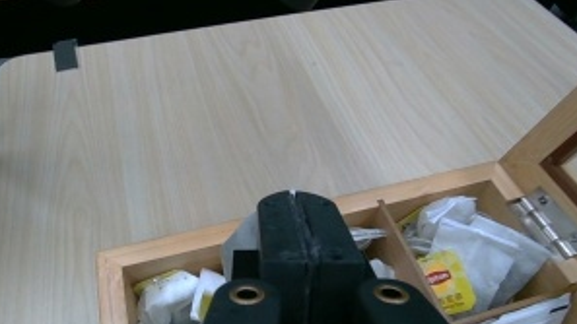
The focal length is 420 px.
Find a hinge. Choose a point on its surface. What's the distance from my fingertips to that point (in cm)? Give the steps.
Where the fingertips would meet: at (288, 229), depth ≈ 11.2 cm
Hinge: at (552, 229), depth ≈ 21.7 cm
Ahead = object depth − fingertip depth = 21.7 − 11.2 = 10.5 cm
Right of the fingertips ≈ 14.5 cm
Down from the fingertips ≈ 0.8 cm
Total distance = √(ahead² + right² + down²) = √(10.5² + 14.5² + 0.8²) = 17.9 cm
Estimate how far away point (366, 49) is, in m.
0.430
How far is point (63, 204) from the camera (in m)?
0.314
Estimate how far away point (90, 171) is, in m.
0.332
